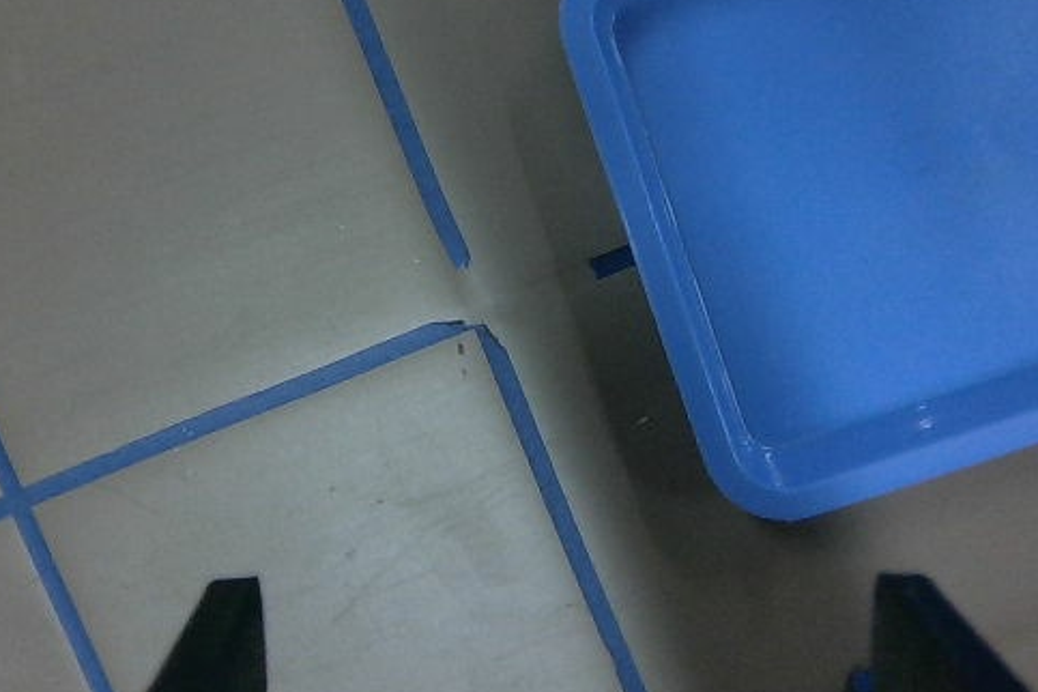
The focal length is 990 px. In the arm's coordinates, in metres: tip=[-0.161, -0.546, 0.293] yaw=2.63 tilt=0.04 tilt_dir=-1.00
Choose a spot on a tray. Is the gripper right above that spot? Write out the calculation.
Tray: pixel (880, 74)
Spot straight below the gripper: (548, 299)
Offset right in the image ≈ 0.148 m
Offset up in the image ≈ 0.100 m
Image right, in the arm's axes = (cos(yaw), sin(yaw)) = (cos(2.63), sin(2.63)) = (-0.872, 0.490)
Image up, in the arm's axes = (-sin(yaw), cos(yaw)) = (-0.490, -0.872)
Move = offset right × image right + offset up × image up = 0.148 × (-0.872, 0.490) + 0.100 × (-0.490, -0.872) = (-0.178, -0.015) m
New position = tip + move = (-0.161, -0.546) + (-0.178, -0.015) = (-0.339, -0.561) m
Length of the move = √((-0.178)² + (-0.015)²) = 0.179 m
Lined up (within 0.02 m)? 0.179 ≥ 0.02, so no
